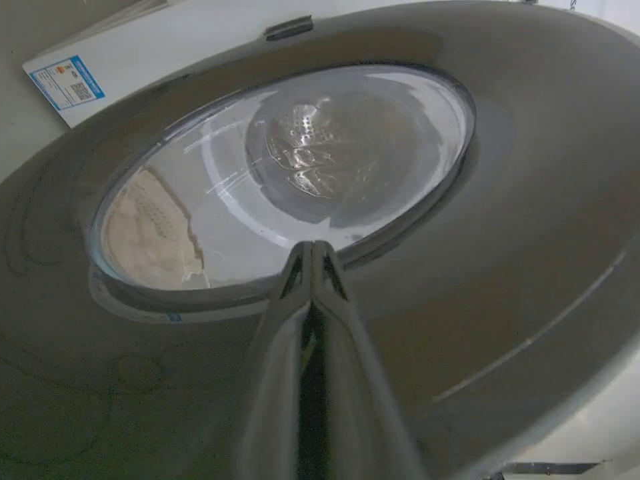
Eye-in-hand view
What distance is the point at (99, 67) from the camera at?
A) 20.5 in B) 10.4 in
A
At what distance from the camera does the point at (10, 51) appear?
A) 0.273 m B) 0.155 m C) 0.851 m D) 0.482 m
D
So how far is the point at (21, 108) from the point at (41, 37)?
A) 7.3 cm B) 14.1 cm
B
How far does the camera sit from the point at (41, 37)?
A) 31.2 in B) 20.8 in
B
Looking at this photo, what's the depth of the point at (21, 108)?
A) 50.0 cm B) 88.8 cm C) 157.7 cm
A
